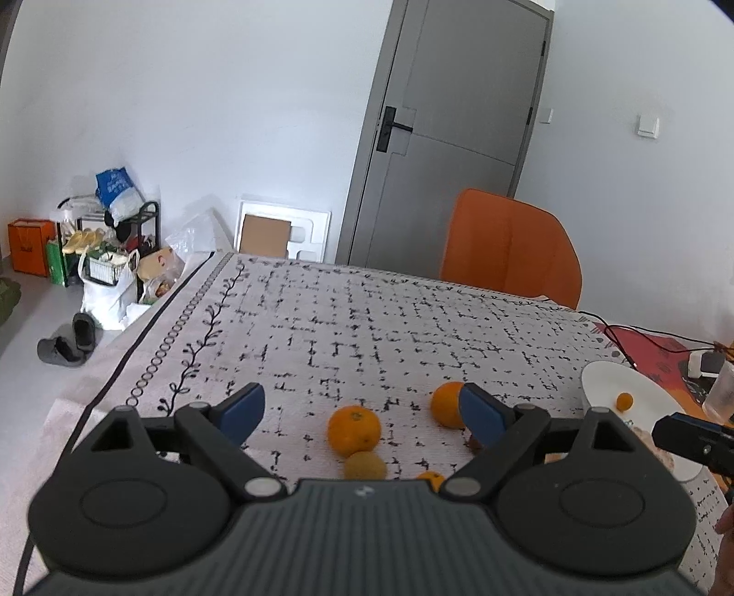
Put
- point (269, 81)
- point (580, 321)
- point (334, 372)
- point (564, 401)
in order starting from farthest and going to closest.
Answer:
point (269, 81), point (580, 321), point (564, 401), point (334, 372)

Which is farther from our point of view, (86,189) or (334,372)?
(86,189)

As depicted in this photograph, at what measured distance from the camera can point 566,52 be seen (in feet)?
3.744

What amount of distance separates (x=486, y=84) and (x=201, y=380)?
71.77 inches

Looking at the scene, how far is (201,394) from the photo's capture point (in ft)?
0.787

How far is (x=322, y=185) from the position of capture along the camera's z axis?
160.3cm

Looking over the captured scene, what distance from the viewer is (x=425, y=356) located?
1.151 ft

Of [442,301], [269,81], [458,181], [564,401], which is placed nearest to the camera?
[564,401]

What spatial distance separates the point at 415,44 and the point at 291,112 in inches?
27.64

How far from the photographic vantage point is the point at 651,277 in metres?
0.810

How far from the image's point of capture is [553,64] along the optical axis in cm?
126.5

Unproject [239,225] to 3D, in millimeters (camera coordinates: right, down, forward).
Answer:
(-627, -407, 1599)

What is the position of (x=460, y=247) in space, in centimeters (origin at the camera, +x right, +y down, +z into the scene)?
(21.3, -13.1, 73.5)

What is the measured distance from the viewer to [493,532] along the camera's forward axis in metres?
0.046

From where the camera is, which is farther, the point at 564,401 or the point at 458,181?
the point at 458,181

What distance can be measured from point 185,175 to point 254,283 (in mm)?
1465

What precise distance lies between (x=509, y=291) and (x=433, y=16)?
1.433m

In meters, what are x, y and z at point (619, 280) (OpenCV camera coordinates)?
(0.897, -0.090, 0.958)

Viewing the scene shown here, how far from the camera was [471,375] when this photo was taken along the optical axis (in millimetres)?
337

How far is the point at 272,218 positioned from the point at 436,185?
843mm

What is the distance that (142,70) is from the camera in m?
1.162

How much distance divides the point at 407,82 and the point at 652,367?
1.543 m

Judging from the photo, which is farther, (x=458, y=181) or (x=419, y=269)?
(x=419, y=269)
